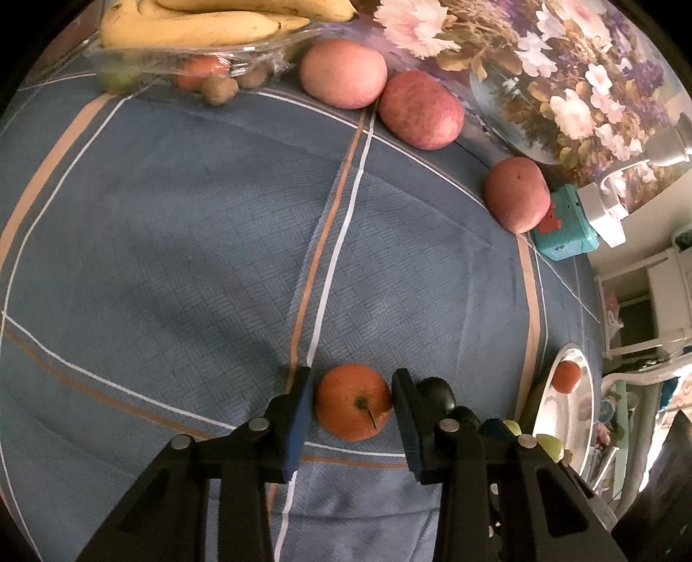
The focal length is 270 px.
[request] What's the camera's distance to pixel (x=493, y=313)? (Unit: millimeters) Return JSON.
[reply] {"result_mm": 192}
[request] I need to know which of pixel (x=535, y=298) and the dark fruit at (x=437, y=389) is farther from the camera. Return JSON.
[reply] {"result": "pixel (x=535, y=298)"}
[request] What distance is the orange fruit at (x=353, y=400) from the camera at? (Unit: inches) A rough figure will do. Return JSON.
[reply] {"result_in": 4}
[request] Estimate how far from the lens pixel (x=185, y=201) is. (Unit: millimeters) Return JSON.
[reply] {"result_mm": 113}
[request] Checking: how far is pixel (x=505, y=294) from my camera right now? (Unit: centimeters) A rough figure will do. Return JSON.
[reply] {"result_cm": 20}
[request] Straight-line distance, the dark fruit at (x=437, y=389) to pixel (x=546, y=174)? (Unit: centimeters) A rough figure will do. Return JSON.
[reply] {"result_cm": 32}
